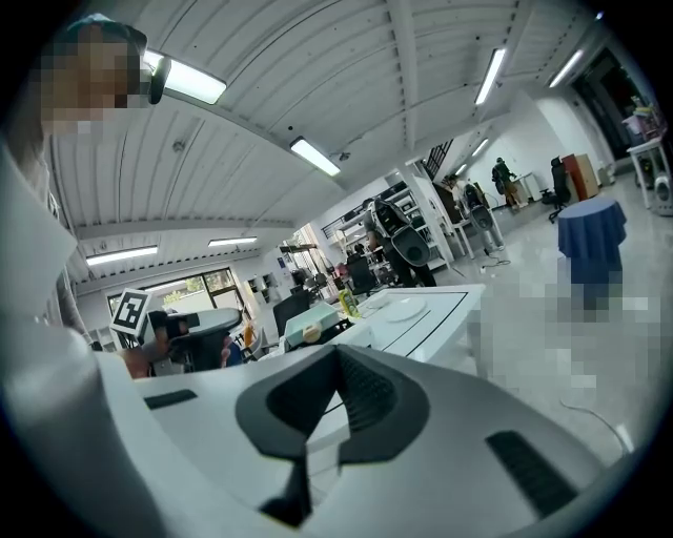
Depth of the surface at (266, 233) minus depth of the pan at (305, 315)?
3.61 m.

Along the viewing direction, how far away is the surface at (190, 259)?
3.35 m.

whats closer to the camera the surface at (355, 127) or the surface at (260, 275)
The surface at (355, 127).

